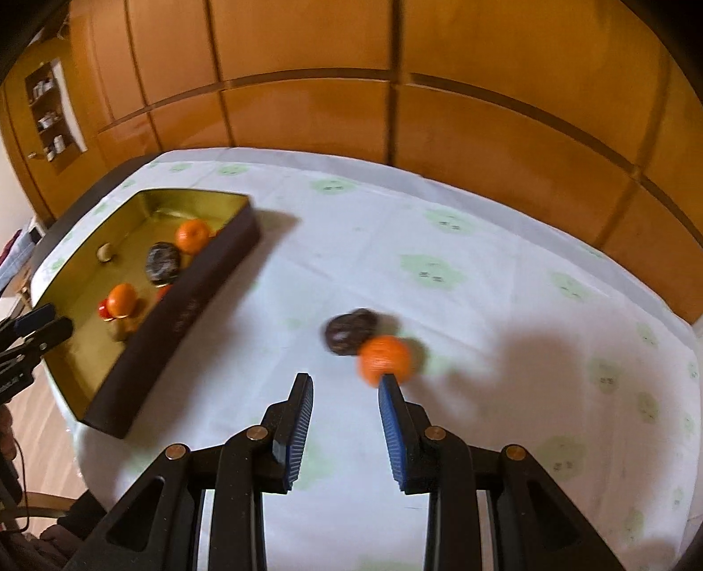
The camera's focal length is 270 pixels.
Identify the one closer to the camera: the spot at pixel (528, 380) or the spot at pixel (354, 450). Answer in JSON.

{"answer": "spot at pixel (354, 450)"}

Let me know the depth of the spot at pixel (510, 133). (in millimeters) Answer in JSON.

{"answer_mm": 297}

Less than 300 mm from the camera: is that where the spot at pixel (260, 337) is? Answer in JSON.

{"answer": true}

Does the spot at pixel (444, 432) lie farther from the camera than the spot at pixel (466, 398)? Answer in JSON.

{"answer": false}

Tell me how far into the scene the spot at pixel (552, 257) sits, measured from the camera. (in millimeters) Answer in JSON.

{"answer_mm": 297}

